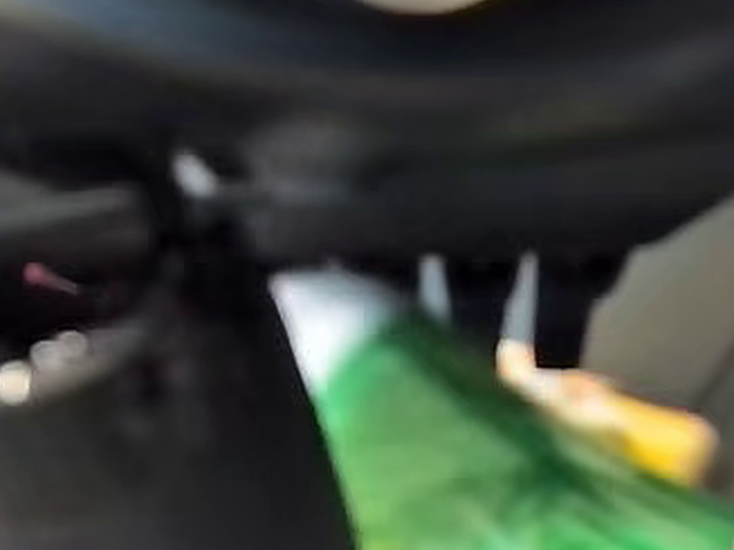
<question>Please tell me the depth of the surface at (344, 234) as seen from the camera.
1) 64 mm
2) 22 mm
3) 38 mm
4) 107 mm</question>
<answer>1</answer>
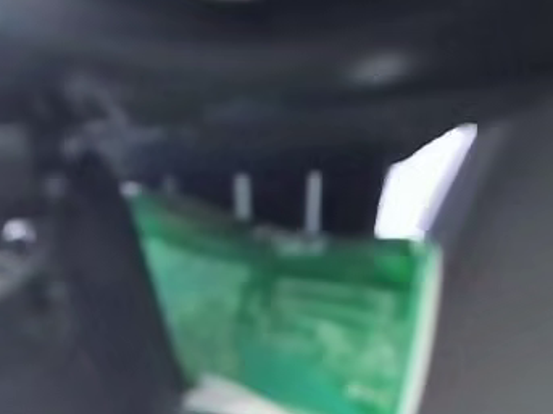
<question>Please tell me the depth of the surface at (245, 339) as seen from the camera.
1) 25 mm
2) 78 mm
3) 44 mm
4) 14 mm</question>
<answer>2</answer>
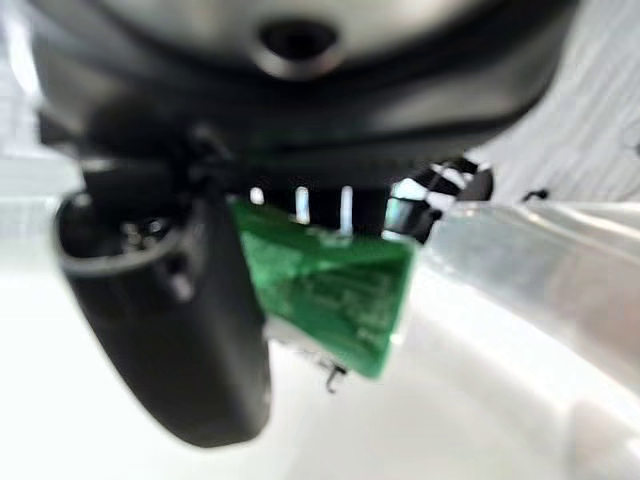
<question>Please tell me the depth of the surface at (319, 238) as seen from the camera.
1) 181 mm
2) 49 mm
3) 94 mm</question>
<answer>3</answer>
